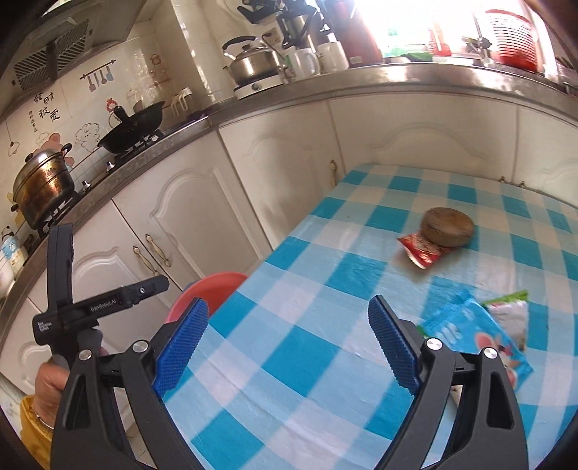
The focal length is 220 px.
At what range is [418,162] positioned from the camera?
38.9 centimetres

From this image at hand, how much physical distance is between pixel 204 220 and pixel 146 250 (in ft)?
0.74

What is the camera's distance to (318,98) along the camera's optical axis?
41.7 cm

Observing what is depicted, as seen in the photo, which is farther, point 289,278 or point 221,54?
point 221,54

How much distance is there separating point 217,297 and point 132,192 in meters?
0.39

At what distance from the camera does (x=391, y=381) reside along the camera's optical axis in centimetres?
14.3

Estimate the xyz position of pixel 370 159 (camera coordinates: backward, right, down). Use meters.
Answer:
(-0.453, 0.178, -0.180)

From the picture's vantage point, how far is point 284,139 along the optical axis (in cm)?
55.1

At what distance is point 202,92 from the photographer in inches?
32.48

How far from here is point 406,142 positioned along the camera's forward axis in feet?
1.23

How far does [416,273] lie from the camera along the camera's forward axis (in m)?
0.22

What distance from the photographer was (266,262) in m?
0.30

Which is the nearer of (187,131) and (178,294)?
(187,131)

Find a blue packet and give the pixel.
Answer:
(473, 336)

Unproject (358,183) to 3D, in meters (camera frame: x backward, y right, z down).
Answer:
(-0.403, 0.131, -0.107)

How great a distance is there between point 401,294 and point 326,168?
1.354 feet

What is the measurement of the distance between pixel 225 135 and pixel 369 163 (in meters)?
0.48

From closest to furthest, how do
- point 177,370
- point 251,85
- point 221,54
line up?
point 177,370, point 251,85, point 221,54

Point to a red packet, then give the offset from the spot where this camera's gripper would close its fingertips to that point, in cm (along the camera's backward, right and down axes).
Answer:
[421, 250], offset (-8.9, 14.5, -2.5)
